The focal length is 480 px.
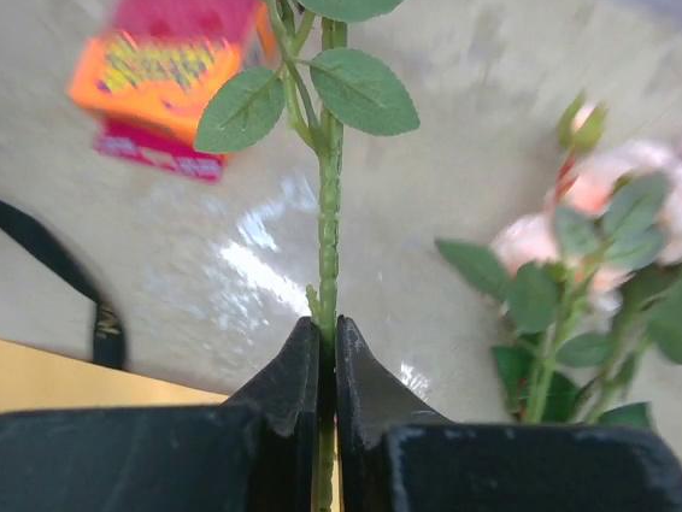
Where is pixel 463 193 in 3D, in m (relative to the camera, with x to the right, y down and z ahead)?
(0.080, -0.041, 0.313)

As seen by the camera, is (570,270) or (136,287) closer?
(570,270)

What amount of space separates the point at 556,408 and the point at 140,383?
0.252 metres

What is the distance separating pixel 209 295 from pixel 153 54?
162 mm

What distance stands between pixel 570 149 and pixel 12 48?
418 millimetres

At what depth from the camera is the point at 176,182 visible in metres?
0.333

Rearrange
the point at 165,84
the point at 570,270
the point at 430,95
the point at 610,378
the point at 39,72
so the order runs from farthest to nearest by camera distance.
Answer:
the point at 39,72 > the point at 430,95 > the point at 165,84 > the point at 610,378 > the point at 570,270

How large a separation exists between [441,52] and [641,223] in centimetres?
18.4

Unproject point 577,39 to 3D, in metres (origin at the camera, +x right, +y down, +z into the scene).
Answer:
(0.165, -0.151, 0.334)

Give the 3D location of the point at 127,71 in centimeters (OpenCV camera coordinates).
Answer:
(-14.0, -12.1, 31.0)

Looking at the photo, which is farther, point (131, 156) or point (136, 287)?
point (131, 156)

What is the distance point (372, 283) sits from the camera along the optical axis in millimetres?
304

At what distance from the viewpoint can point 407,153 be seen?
0.323 meters

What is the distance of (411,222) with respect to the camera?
0.312 metres

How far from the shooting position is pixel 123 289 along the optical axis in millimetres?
316

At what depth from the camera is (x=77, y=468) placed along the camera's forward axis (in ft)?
0.100

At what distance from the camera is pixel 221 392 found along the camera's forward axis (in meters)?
0.294

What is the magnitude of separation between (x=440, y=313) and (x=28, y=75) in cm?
35.9

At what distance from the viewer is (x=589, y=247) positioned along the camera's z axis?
24.3 cm

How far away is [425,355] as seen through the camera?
29.0 cm

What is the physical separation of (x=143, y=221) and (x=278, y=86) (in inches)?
9.34

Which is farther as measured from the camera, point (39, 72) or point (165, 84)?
point (39, 72)

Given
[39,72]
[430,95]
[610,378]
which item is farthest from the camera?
[39,72]
